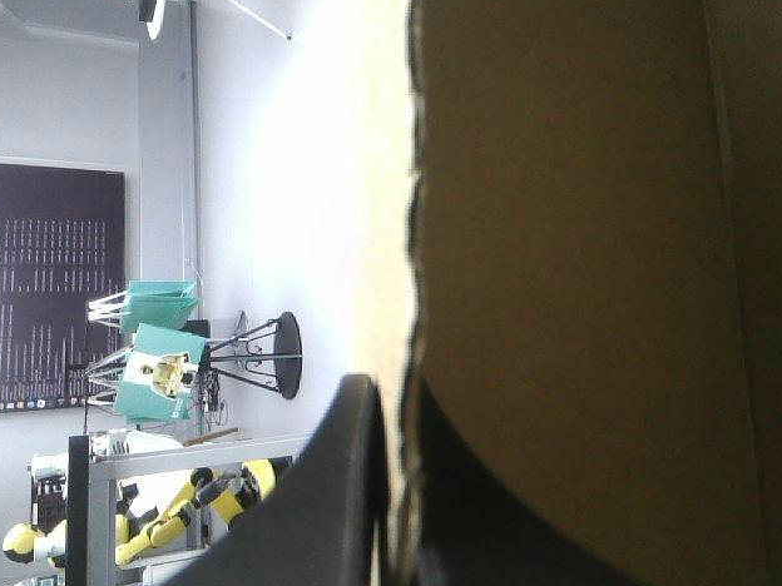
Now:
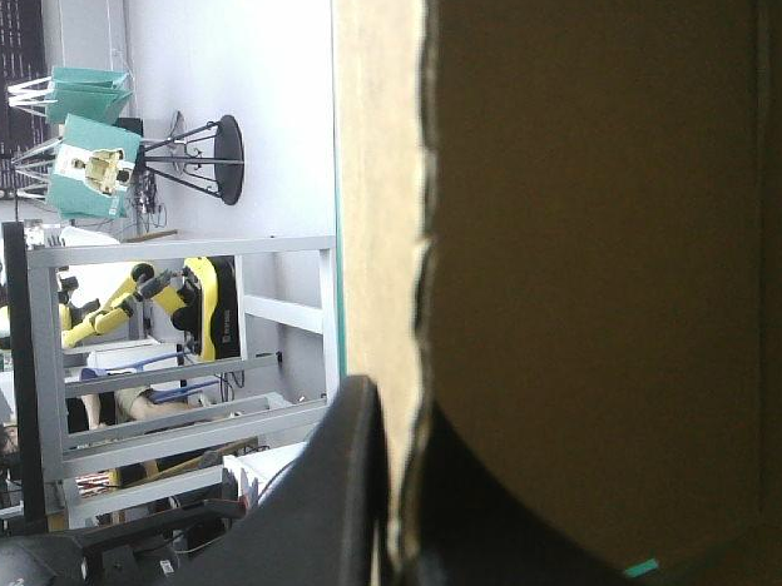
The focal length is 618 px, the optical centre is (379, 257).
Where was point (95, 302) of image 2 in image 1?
[154, 510]
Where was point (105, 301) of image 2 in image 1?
[164, 509]
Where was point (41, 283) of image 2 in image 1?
[101, 496]
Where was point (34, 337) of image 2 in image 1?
[89, 552]
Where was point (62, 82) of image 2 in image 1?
[136, 294]
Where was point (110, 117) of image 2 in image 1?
[178, 323]
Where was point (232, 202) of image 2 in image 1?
[291, 396]
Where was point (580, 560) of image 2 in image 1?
on the gripper
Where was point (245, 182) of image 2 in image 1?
[303, 375]
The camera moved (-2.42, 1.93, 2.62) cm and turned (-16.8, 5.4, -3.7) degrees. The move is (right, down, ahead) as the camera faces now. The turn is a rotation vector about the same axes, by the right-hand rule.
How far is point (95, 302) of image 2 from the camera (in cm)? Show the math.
Match in image 1: (154, 510)
Lens distortion: small
Corrected for the turn = (154, 510) rotated by (16.8, -5.4, 3.7) degrees = (94, 306)
Shift in y = 306 − 302 = 4 px, too small to triangulate
Estimated depth ≈ 339.8 cm
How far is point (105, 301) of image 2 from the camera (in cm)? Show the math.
Match in image 1: (164, 509)
Lens distortion: small
Corrected for the turn = (164, 509) rotated by (16.8, -5.4, 3.7) degrees = (104, 305)
Shift in y = 305 − 301 = 4 px, too small to triangulate
Estimated depth ≈ 336.9 cm
